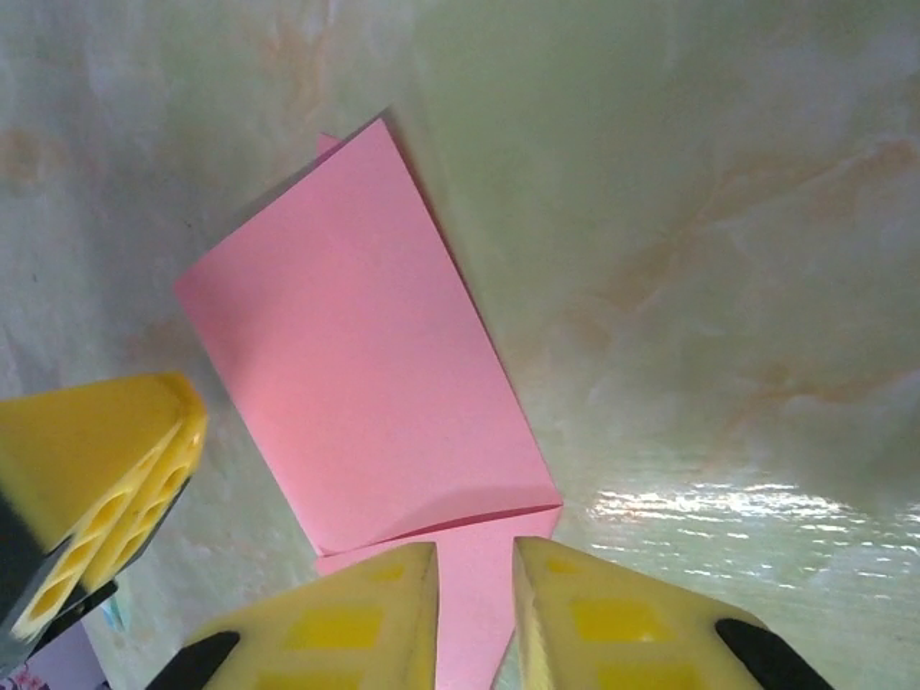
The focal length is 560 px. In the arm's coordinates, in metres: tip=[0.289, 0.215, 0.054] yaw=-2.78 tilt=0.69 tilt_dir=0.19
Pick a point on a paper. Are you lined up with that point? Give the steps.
Paper: at (334, 315)
Where the gripper would land if lowered vertically: (591, 463)
Offset right in the image ≈ -0.081 m
Offset up in the image ≈ 0.021 m
Image right, in the arm's axes = (cos(yaw), sin(yaw)) = (cos(-2.78), sin(-2.78)) = (-0.935, -0.354)
Image up, in the arm's axes = (-sin(yaw), cos(yaw)) = (0.354, -0.935)
Move = offset right × image right + offset up × image up = -0.081 × (-0.935, -0.354) + 0.021 × (0.354, -0.935) = (0.083, 0.009) m
Goal = tip + move = (0.289, 0.215) + (0.083, 0.009) = (0.372, 0.224) m
Distance to move = √(0.083² + 0.009²) = 0.083 m
Lined up (within 0.02 m)? 0.083 ≥ 0.02, so no
